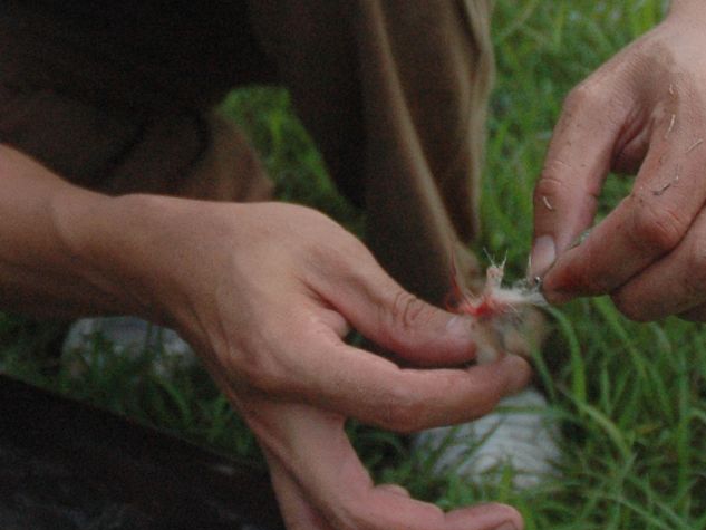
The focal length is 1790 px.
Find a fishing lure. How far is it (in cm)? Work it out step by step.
Location: (501, 314)
Edges: (454, 272), (535, 344)
Span in pixels = sqrt((535 - 454)^2 + (344 - 272)^2) = 108 px
True span ≈ 5.0 cm
Depth = focal length * true span / span in pixels = 1790 * 5.0 / 108 = 82.9 cm
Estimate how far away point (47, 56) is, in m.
0.98
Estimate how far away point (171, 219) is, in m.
0.82
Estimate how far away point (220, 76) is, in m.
1.06
